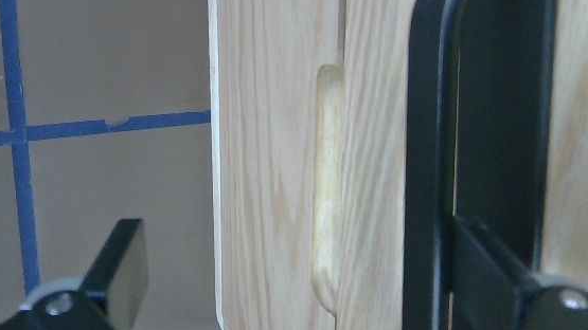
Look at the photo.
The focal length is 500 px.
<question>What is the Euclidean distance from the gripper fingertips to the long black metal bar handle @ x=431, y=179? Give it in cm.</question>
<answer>4.8 centimeters</answer>
